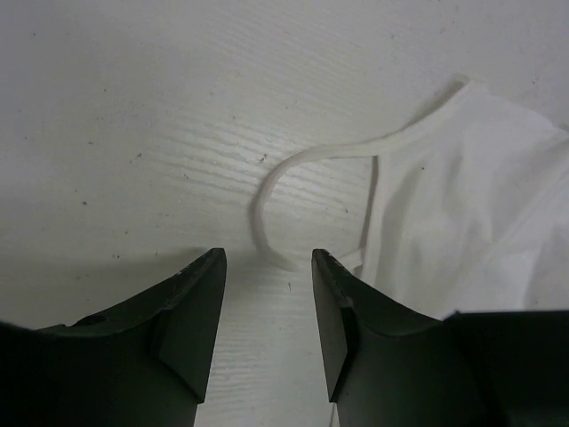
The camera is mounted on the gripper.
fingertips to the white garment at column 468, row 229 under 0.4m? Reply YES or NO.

YES

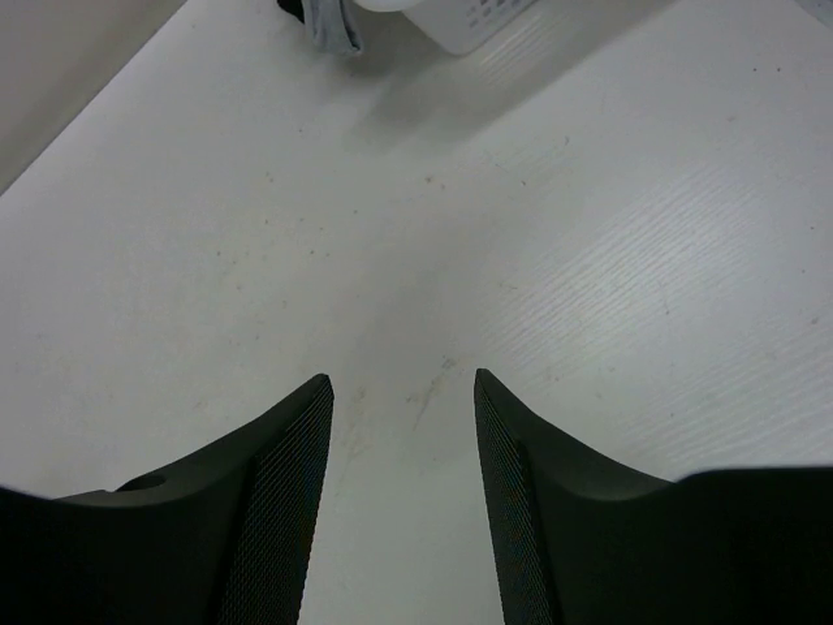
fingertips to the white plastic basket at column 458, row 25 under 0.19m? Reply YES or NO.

NO

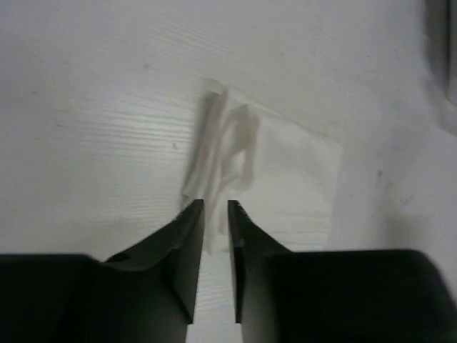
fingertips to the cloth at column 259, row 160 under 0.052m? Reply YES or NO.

NO

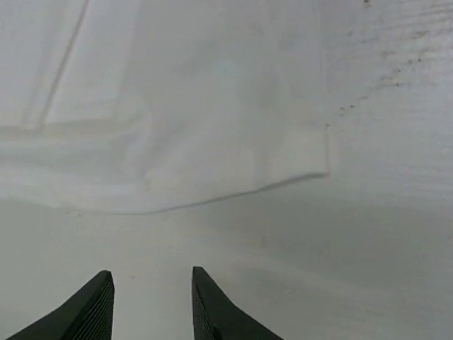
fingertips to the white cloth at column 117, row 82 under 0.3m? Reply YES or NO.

YES

